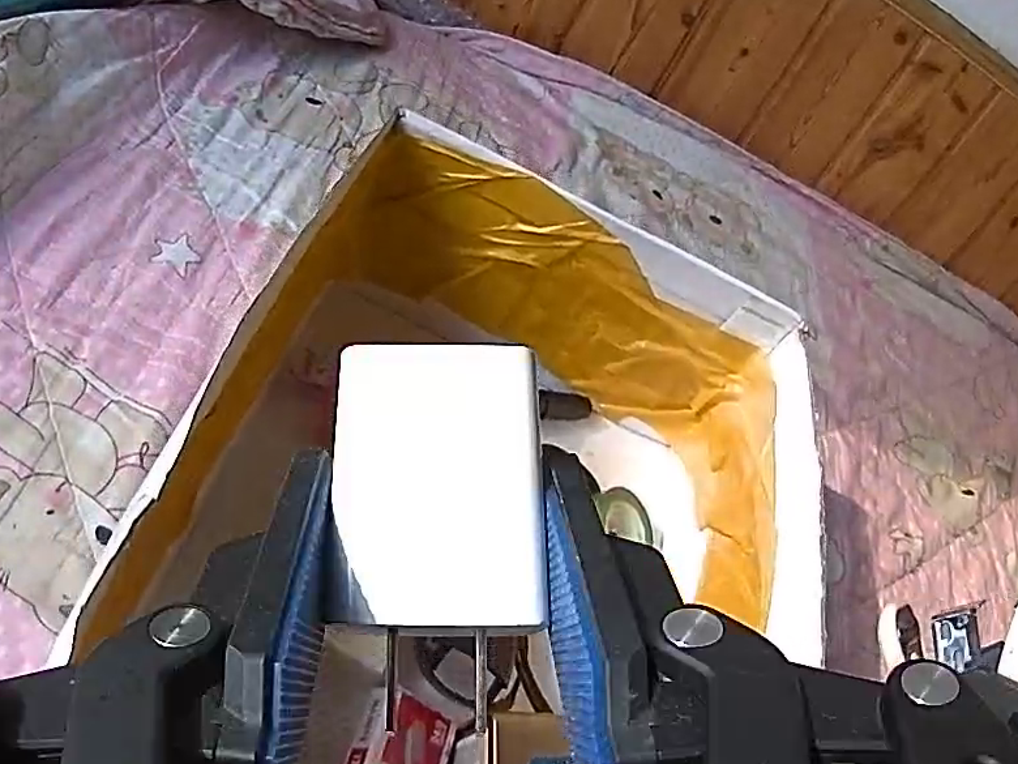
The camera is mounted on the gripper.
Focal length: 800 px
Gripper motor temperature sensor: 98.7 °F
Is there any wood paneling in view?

Yes, there is wood paneling at the top right.

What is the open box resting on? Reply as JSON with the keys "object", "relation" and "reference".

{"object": "open box", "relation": "on", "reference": "pink patterned fabric"}

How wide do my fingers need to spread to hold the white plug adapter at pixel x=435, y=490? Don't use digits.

Three centimetres.

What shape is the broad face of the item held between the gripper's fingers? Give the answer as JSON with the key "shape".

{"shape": "rounded rectangle"}

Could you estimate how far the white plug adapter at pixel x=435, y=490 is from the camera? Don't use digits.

Eleven centimetres.

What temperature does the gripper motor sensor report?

The gripper motor sensor reports 98.7 °F.

